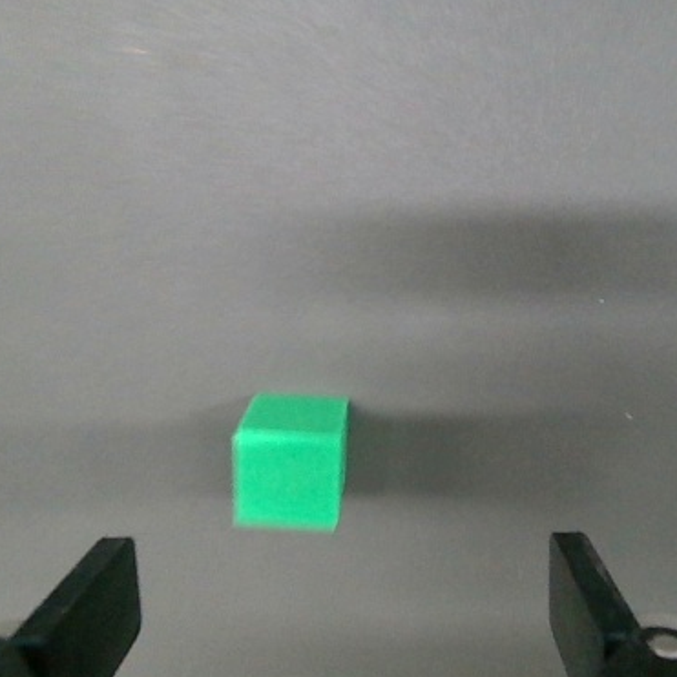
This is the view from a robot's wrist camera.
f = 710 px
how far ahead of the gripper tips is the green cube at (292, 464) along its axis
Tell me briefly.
69 mm ahead.
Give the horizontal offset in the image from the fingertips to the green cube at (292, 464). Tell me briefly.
Close to 22 mm left.
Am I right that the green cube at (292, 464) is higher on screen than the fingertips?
Yes.
